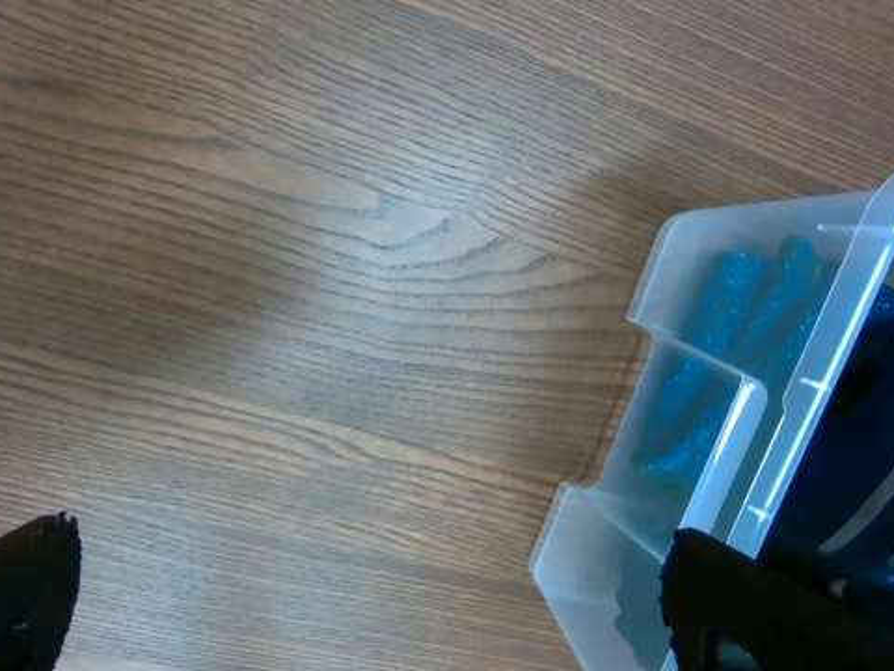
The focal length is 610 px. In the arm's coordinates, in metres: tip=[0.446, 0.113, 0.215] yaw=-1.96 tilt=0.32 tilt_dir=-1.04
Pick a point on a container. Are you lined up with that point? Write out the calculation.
Container: at (883, 233)
Going straight down, the gripper lands at: (280, 318)
Gap right in the picture ≈ 0.193 m
Gap up in the picture ≈ 0.048 m
Picture right, in the arm's axes = (cos(yaw), sin(yaw)) = (cos(-1.96), sin(-1.96)) = (-0.379, -0.925)
Picture up, in the arm's axes = (-sin(yaw), cos(yaw)) = (0.925, -0.379)
Move = gap right × picture right + gap up × picture up = 0.193 × (-0.379, -0.925) + 0.048 × (0.925, -0.379) = (-0.029, -0.197) m
Goal = tip + move = (0.446, 0.113) + (-0.029, -0.197) = (0.417, -0.084) m
Distance to move = √((-0.029)² + (-0.197)²) = 0.199 m
Lined up (within 0.02 m)? 0.199 ≥ 0.02, so no
